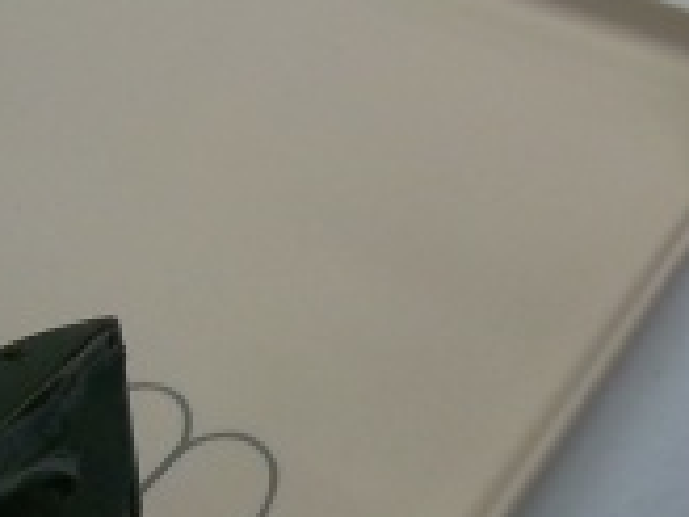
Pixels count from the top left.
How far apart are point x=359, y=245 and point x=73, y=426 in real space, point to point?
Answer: about 13.4 centimetres
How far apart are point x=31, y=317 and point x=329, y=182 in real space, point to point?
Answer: about 7.4 centimetres
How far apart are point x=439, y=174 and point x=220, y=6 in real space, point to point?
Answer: about 10.0 centimetres
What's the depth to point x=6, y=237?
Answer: about 23.0 centimetres
